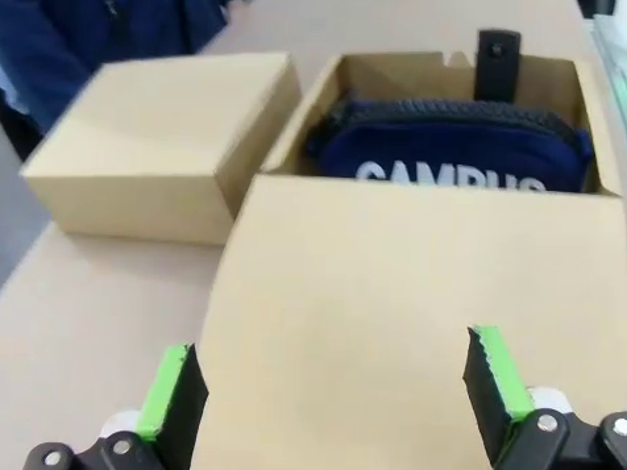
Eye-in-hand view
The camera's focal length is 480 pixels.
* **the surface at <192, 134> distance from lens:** 15 in.
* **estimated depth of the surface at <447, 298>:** 10 in.
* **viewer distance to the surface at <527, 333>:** 9 in.
